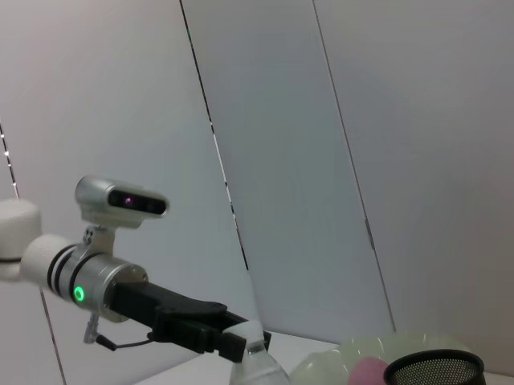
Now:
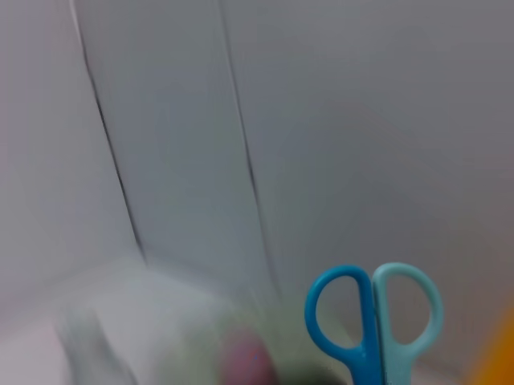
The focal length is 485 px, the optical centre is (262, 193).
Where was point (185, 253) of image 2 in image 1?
[301, 305]
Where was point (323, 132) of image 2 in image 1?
[429, 167]
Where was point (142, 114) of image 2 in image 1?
[264, 181]
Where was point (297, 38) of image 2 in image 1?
[402, 93]
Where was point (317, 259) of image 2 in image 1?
[432, 288]
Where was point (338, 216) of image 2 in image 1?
[449, 241]
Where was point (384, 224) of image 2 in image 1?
[494, 241]
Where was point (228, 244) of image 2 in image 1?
[343, 288]
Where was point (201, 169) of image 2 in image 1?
[316, 221]
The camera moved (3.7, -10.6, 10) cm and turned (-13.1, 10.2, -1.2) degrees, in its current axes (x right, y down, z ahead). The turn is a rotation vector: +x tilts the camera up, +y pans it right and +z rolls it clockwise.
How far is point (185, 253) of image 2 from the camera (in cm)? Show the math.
In image 1: (301, 305)
Lens distortion: small
Corrected for the turn = (301, 305) rotated by (13.1, -10.2, 1.2) degrees = (213, 192)
Shift in y = 192 − 253 = -61 px
Pixels from centre = 192 − 193 = -1 px
Depth = (focal length × move down − pixels from centre × move ahead) ÷ shift = (485 × (-10.6) − (-1) × 10) ÷ (-61) = (-5141 − (-10)) ÷ (-61) = -5131 ÷ (-61) = 84.1 cm
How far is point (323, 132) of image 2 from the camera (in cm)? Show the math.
In image 1: (429, 167)
Lens distortion: small
Corrected for the turn = (429, 167) rotated by (13.1, -10.2, 1.2) degrees = (343, 59)
Shift in y = 59 − 132 = -73 px
Pixels from centre = 59 − 193 = -134 px
Depth = (focal length × move down − pixels from centre × move ahead) ÷ shift = (485 × (-10.6) − (-134) × 10) ÷ (-73) = (-5141 − (-1340)) ÷ (-73) = -3801 ÷ (-73) = 52.1 cm
